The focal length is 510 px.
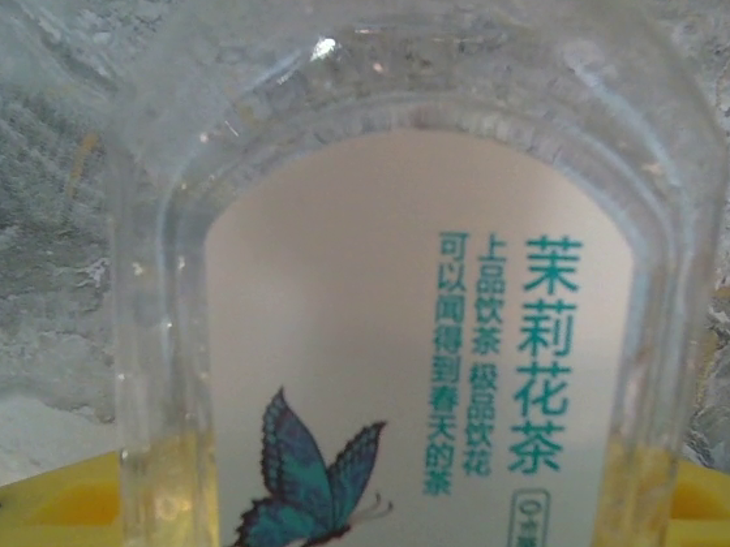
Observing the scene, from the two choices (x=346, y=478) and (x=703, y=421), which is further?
(x=703, y=421)

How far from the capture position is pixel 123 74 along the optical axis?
9.2cm

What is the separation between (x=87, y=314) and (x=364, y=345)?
0.073 metres

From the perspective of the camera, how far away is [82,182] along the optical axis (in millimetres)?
95

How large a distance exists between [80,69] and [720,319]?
133mm

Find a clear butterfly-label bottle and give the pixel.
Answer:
[417, 341]

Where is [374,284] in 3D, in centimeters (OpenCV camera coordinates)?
(0.1, 0.1, 4.8)

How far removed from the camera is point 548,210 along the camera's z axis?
4.8 cm

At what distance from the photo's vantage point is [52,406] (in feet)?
0.332

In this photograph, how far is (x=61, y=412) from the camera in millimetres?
101

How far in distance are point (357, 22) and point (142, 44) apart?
0.128 feet

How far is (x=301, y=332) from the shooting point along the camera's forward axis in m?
0.049

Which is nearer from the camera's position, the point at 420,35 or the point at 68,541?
the point at 68,541

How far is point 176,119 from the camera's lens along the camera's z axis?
9.3 centimetres

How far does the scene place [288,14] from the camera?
0.091 metres

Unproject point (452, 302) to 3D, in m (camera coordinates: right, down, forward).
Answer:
(0.008, 0.003, 0.048)

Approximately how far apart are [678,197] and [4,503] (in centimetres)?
12.0
